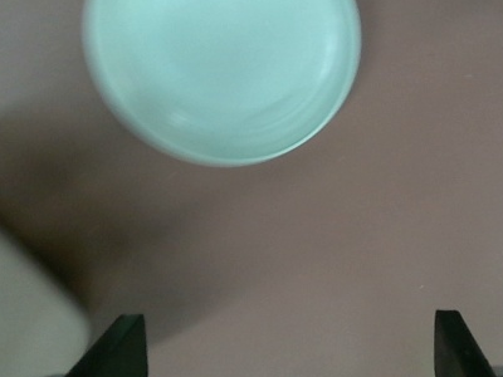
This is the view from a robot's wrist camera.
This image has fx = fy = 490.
### If I want the jaws centered on the round pale mint-green plate near (221, 33) vertically in the wrist view, how far up or down do I go? Roughly is fine. Tell me briefly.
About 13 cm up.

### Guess how far the round pale mint-green plate near (221, 33) is from the lens. Roughly is fine. Tell me briefly.
That's 38 cm.

### left or right for the round pale mint-green plate near (221, 33)
Tell me briefly.
My answer: left.

